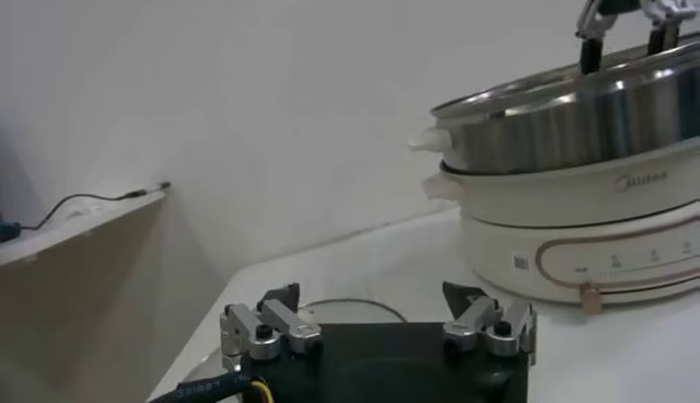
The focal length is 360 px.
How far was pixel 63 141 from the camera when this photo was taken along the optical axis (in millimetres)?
730

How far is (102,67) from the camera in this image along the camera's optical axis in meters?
0.695

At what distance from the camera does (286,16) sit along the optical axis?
67.1 cm

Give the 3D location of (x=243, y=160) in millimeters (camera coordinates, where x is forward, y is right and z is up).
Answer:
(736, -226, 91)

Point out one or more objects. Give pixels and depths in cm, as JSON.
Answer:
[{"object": "steamer wall", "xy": [569, 126], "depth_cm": 29.7}]

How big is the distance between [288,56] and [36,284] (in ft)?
2.485

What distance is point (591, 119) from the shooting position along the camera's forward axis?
28.8cm

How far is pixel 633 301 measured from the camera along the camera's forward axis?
13.44 inches

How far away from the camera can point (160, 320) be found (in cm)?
82.2

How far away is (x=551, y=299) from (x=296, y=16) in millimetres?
624

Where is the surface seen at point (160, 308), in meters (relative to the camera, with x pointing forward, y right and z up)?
(0.814, -0.441, -0.235)

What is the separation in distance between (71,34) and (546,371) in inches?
36.38

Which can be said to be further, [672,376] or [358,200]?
[358,200]

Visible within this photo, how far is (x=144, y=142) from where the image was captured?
2.392ft

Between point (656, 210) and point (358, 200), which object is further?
point (358, 200)

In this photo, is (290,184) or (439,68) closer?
(439,68)

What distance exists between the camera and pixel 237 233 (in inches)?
30.43

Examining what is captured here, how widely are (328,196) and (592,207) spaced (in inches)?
20.21
